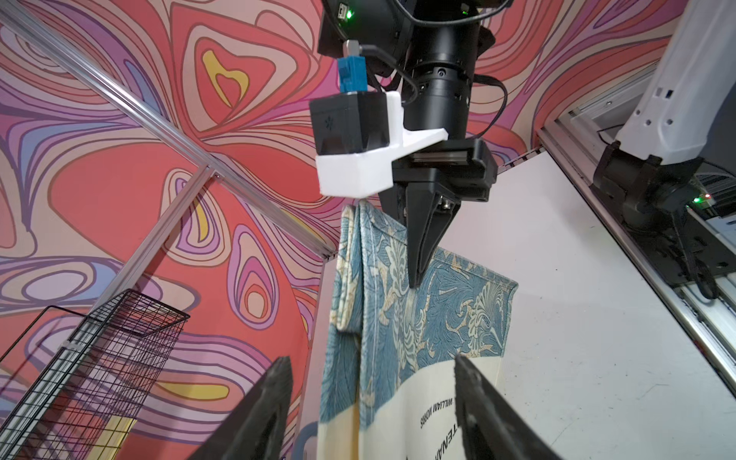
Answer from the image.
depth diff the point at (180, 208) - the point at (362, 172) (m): 0.466
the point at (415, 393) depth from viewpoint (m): 0.192
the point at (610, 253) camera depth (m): 0.412
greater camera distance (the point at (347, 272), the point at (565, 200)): point at (565, 200)
